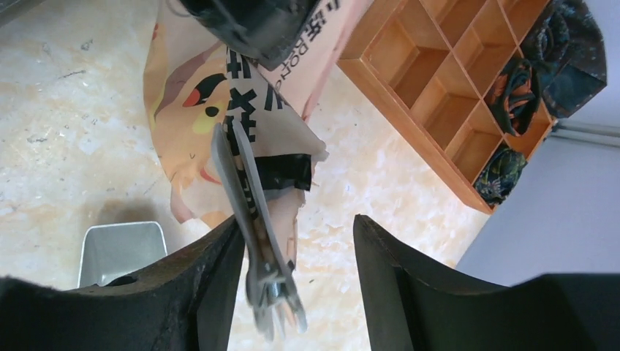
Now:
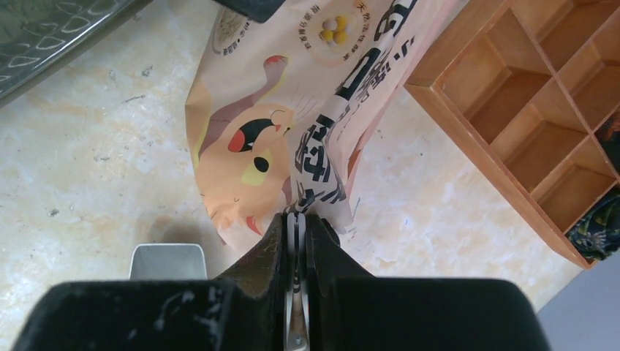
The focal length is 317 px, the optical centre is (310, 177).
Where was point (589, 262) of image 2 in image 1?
[491, 208]
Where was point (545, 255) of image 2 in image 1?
[460, 209]
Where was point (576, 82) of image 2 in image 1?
[467, 60]
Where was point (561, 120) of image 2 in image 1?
[459, 90]
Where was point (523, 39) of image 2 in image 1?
[426, 20]
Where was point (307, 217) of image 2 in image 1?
moved
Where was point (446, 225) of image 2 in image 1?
[381, 189]
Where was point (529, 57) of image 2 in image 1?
[432, 36]
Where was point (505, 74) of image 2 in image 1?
[415, 53]
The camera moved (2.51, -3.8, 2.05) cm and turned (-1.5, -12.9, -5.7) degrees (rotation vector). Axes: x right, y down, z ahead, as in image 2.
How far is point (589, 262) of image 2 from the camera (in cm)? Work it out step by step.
Match in image 1: (491, 208)
Lens distortion: small
Corrected for the turn = (491, 208) rotated by (1.5, 12.9, 5.7) degrees = (596, 229)
Shift in y = 229 - 262 = -33 px
Pixels from centre = 229 - 177 = 52 px
Depth = (focal length * move down - pixels from centre * move ahead) / shift = (317 * (-3.8) - 52 * 2.05) / (-33) = (-1204.6 - 106.6) / (-33) = -1311.2 / (-33) = 39.7 cm
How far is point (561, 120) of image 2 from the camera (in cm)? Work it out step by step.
Match in image 1: (459, 90)
Lens distortion: small
Corrected for the turn = (459, 90) rotated by (1.5, 12.9, 5.7) degrees = (570, 89)
Shift in y = 89 - 120 = -31 px
Pixels from centre = 89 - 177 = -88 px
Depth = (focal length * move down - pixels from centre * move ahead) / shift = (317 * (-3.8) - (-88) * 2.05) / (-31) = (-1204.6 - (-180.4)) / (-31) = -1024.2 / (-31) = 33.0 cm
